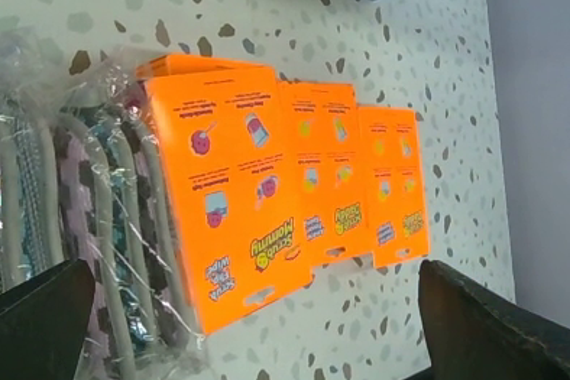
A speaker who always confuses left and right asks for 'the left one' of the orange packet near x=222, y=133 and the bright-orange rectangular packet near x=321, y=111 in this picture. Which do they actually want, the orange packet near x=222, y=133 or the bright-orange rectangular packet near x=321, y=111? the bright-orange rectangular packet
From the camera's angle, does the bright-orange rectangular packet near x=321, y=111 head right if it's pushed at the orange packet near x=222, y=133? no
